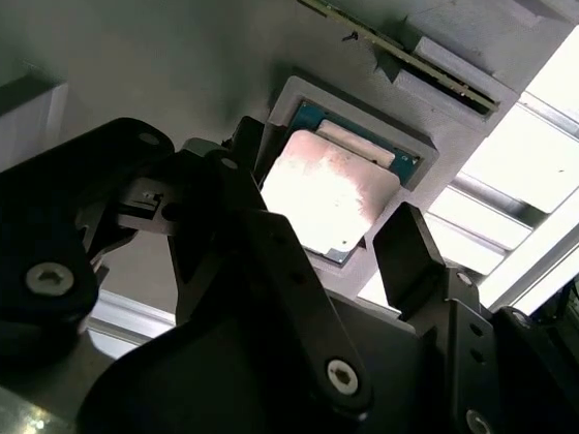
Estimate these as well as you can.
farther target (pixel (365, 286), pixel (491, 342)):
pixel (365, 286)
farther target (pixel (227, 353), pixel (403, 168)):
pixel (403, 168)
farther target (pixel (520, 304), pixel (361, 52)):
pixel (520, 304)
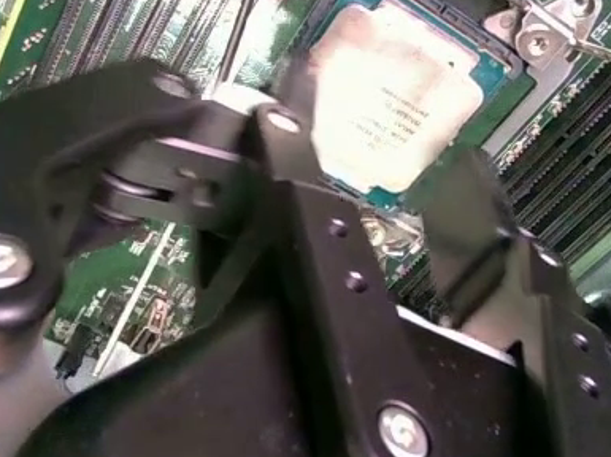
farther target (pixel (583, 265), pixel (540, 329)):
pixel (583, 265)
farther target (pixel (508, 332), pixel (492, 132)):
pixel (492, 132)
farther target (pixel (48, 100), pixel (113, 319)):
pixel (113, 319)
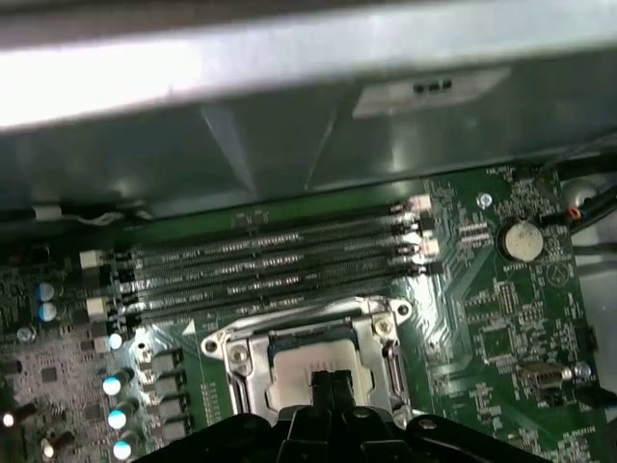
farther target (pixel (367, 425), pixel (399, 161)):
pixel (399, 161)
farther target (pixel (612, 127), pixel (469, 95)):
pixel (612, 127)
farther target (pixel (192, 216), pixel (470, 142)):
pixel (192, 216)
